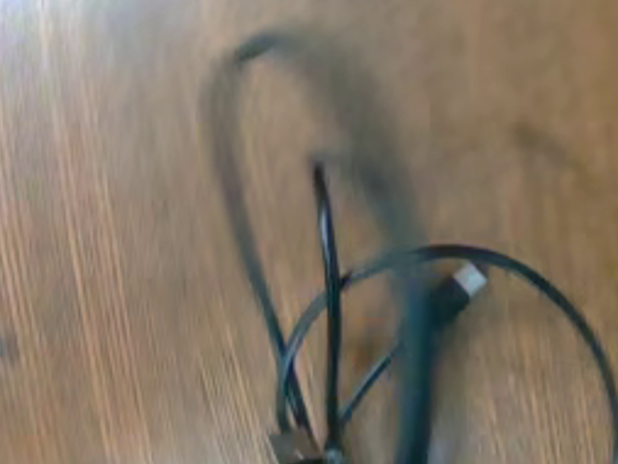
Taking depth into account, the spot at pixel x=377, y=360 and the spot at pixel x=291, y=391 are 28 mm apart.
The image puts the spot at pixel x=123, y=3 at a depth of 249 mm.
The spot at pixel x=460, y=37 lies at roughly 228 mm from the camera.
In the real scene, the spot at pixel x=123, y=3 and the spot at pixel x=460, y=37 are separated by 101 mm, point to point.
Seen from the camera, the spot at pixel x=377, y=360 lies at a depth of 238 mm.
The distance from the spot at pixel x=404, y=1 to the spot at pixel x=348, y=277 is 83 mm.
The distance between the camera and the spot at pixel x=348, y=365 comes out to 240 mm.
